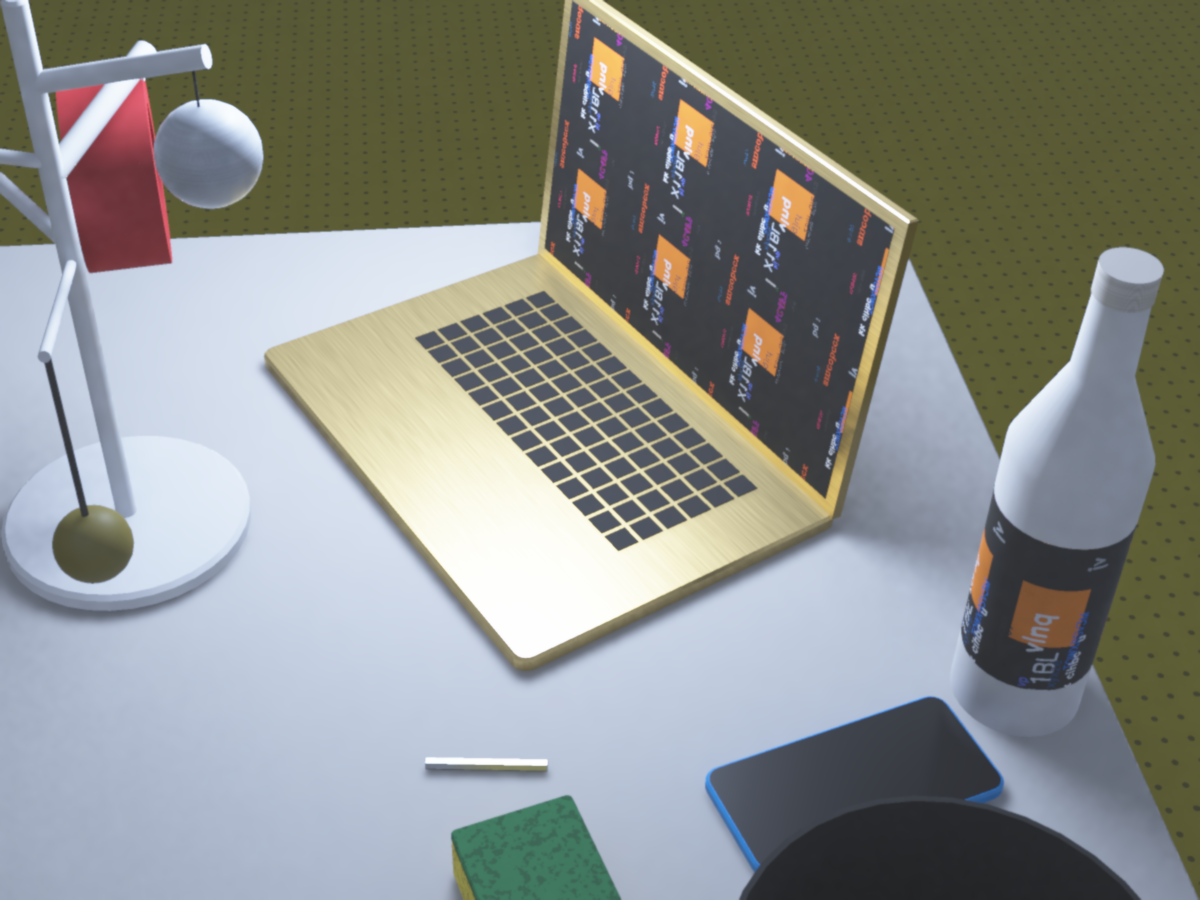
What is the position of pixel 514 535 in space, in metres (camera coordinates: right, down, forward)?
(-0.054, 0.054, 1.064)

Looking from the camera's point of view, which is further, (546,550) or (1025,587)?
(546,550)

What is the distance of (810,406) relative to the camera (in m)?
1.072

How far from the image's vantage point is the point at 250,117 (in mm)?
3336

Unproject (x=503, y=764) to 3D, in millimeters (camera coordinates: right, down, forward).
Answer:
(-54, 175, 933)

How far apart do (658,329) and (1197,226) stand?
2220 mm

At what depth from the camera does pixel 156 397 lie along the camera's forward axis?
1180 mm

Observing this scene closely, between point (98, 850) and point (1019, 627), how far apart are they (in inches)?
20.03

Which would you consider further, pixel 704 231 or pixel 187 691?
pixel 704 231

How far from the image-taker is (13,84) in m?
3.415

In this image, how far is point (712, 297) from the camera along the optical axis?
1.129 metres

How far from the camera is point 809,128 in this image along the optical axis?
3353 millimetres

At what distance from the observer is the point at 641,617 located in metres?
1.025

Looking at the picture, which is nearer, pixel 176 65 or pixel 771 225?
pixel 176 65

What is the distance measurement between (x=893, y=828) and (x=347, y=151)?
2640 millimetres

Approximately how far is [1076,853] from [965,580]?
310 millimetres

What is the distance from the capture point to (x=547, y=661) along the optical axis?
995 mm
